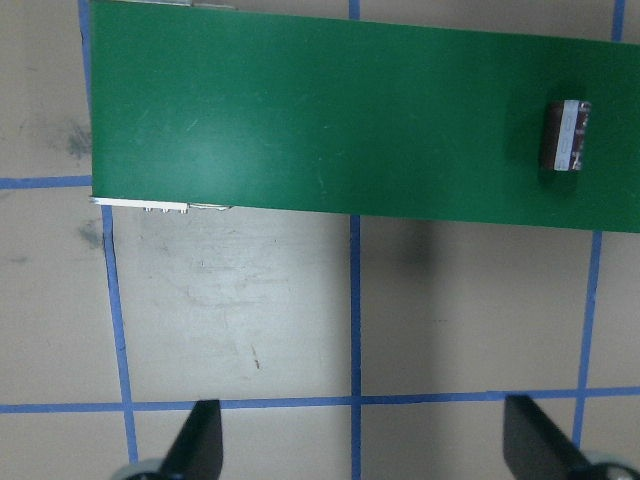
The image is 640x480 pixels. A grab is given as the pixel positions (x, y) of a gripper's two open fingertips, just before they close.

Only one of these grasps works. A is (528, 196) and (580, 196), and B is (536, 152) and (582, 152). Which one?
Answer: B

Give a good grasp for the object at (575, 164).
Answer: [[534, 136], [587, 138]]

